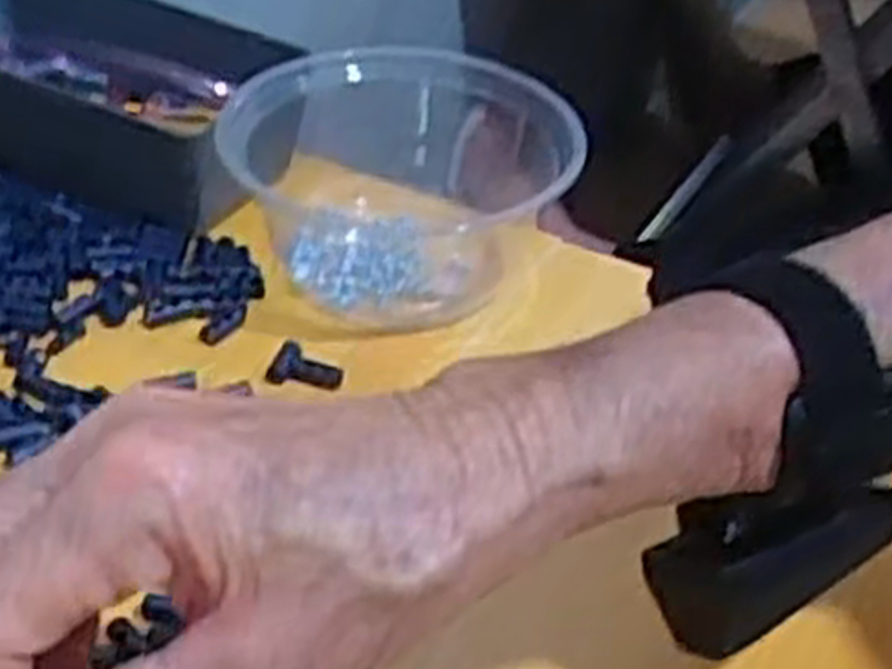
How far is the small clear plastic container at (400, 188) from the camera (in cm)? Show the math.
Opposite edges: (215, 152), (586, 152)
True size: about 14.8 cm
Size in pixels = 586 - 215 = 371 px
Focal length: about 1400 px
Depth = focal length * true size / size in pixels = 1400 * 14.8 / 371 = 55.8 cm
